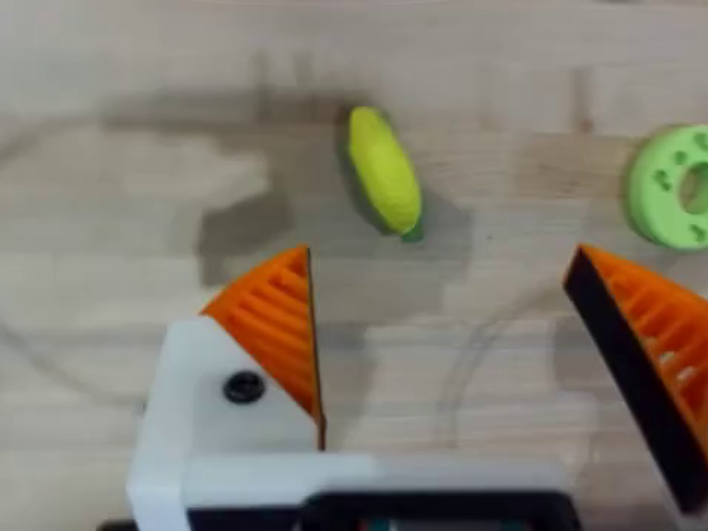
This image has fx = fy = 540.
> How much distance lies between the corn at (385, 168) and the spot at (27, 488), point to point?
around 0.314 m
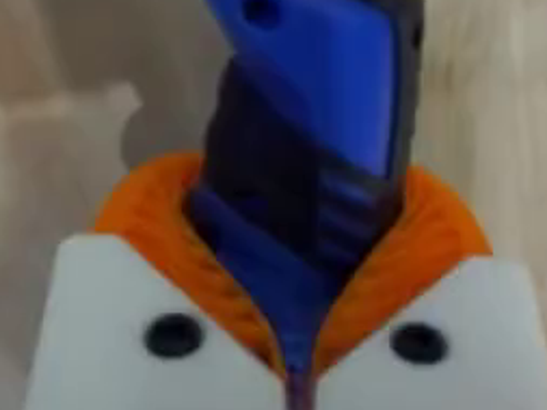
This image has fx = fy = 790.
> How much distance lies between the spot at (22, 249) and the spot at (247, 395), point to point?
around 0.133 m
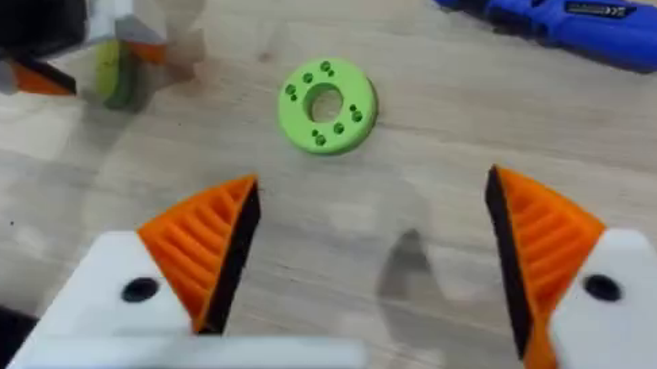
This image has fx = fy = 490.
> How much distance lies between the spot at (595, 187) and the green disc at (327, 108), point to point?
around 0.236 m
